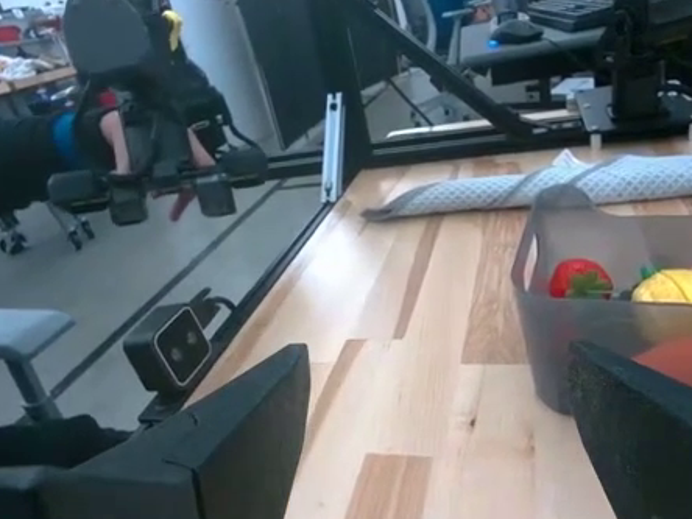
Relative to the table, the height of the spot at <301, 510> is zero centimetres.
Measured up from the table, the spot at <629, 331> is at seven centimetres.
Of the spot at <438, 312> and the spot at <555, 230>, the spot at <438, 312> is lower.
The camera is twenty-two centimetres above the table.
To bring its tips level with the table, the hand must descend fifteen centimetres.
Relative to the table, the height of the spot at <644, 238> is four centimetres.
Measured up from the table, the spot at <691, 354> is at six centimetres.
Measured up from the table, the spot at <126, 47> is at twenty-one centimetres.
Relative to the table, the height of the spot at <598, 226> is five centimetres.
